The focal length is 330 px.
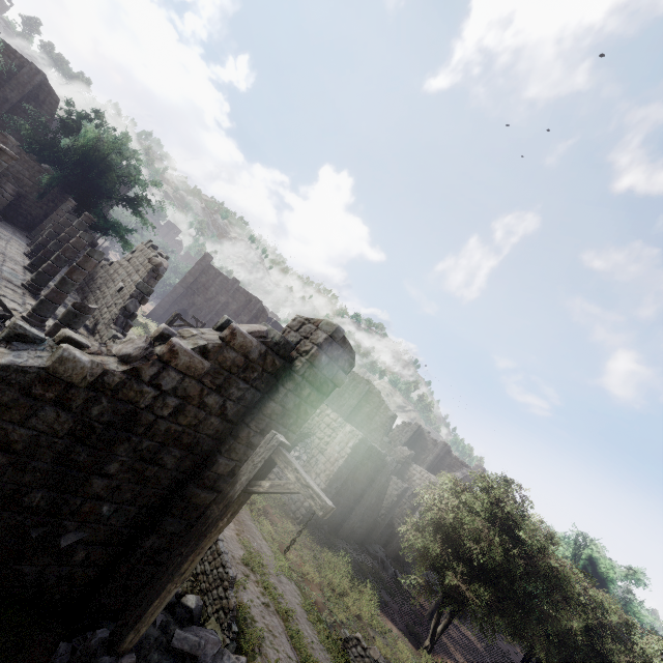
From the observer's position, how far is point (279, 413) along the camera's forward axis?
277 inches

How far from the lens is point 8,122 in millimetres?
31484

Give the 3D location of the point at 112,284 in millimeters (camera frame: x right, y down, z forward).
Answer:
(-11308, -2433, 17109)

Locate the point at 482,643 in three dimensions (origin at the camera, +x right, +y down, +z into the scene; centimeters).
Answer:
(1307, 2709, 2875)

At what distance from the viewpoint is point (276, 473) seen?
2042 cm

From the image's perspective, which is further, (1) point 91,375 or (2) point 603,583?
(2) point 603,583

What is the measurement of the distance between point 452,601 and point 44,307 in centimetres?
1882

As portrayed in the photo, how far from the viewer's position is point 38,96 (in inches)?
1262

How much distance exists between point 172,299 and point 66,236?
99.8 feet

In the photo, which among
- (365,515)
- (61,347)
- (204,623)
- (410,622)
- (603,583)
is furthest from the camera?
(603,583)

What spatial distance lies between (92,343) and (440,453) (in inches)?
1810

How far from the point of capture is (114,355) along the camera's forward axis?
5.21 m

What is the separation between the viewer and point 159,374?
5383 millimetres

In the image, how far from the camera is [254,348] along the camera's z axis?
252 inches

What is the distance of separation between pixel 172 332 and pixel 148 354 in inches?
24.4

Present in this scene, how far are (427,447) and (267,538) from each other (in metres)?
36.6

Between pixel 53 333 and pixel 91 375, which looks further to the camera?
pixel 53 333

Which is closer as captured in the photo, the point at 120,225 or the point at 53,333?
the point at 53,333

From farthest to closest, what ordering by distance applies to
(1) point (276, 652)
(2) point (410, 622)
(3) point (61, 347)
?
(2) point (410, 622)
(1) point (276, 652)
(3) point (61, 347)

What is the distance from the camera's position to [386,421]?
4041 centimetres

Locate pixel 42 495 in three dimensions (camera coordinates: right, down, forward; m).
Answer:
(-4.32, 2.46, 4.96)

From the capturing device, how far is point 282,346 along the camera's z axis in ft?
22.1

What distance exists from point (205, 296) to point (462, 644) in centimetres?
4542
